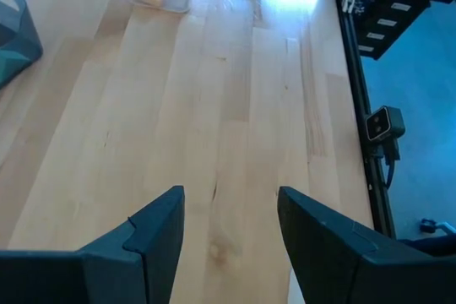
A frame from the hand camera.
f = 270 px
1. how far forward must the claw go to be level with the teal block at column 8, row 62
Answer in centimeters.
32.7cm
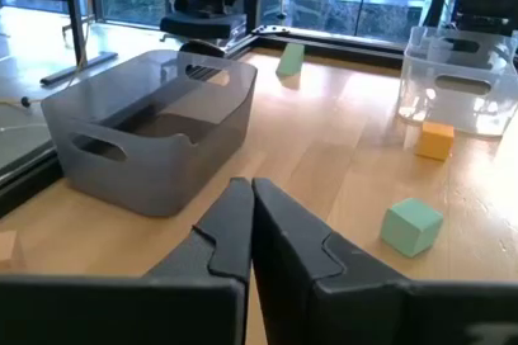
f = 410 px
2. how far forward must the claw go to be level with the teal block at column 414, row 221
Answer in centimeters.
16.8cm
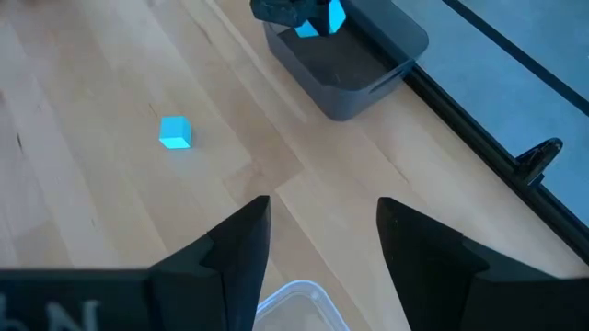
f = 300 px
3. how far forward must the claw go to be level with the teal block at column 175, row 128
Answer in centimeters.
26.2cm
